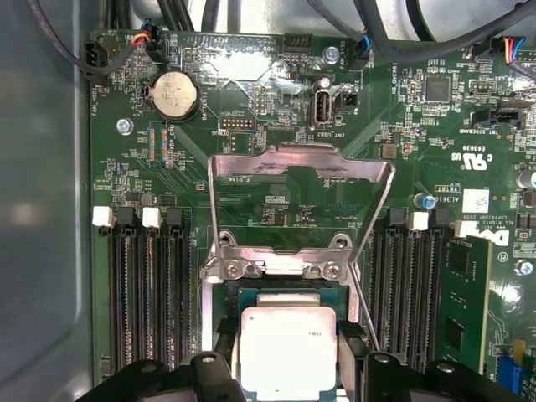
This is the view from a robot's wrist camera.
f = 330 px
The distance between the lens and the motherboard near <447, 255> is 15.4 cm.
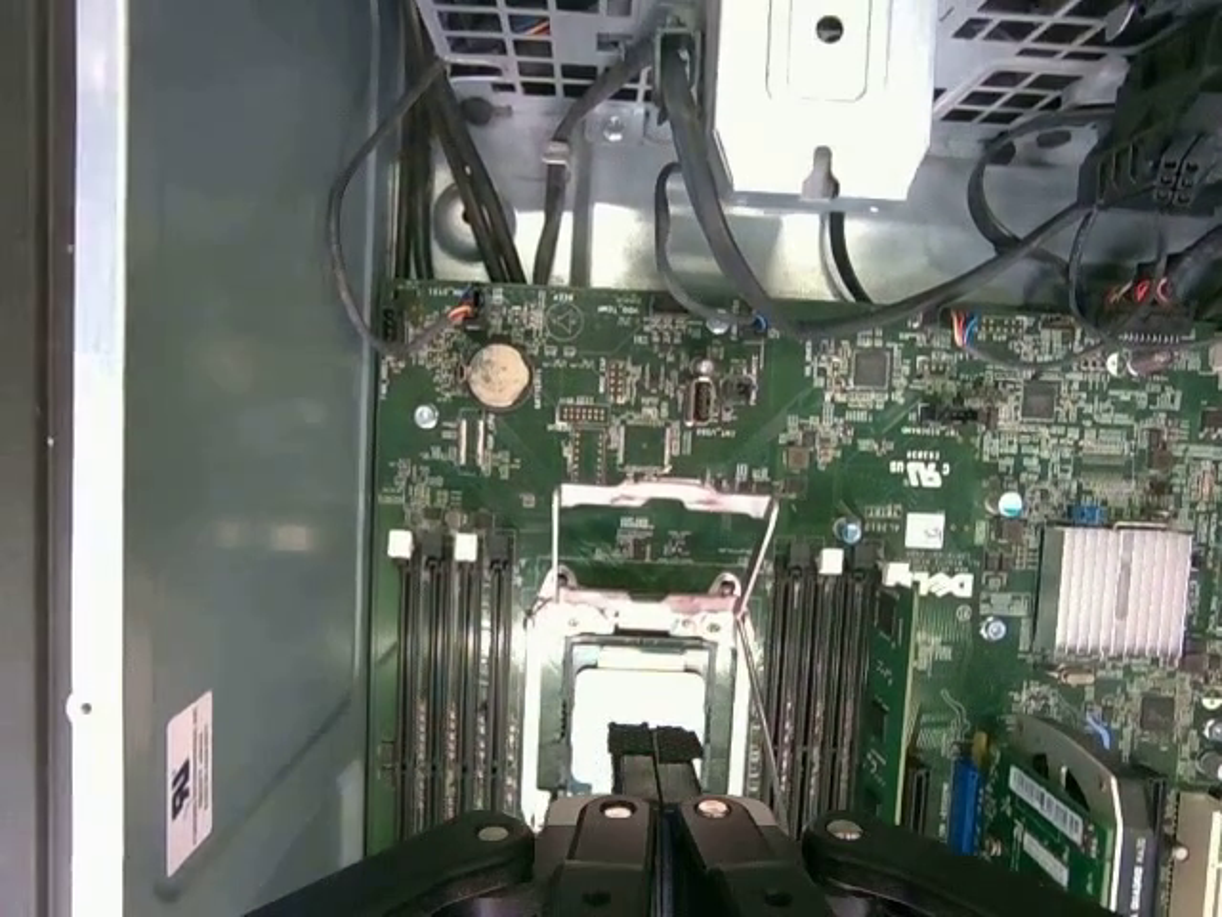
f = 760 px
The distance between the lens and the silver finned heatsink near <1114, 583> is 24.9 cm.
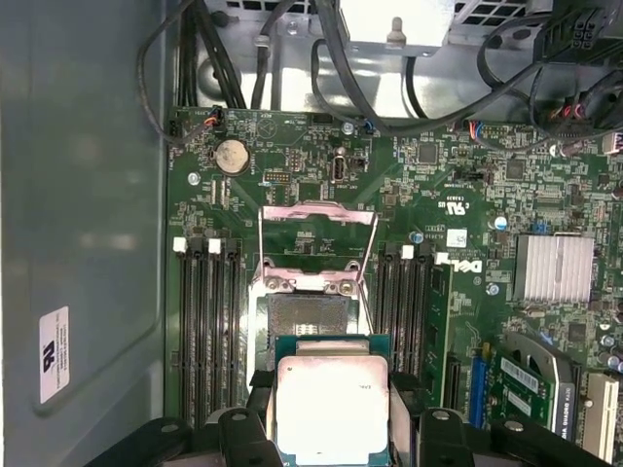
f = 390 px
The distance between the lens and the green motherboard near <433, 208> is 24.9 cm.
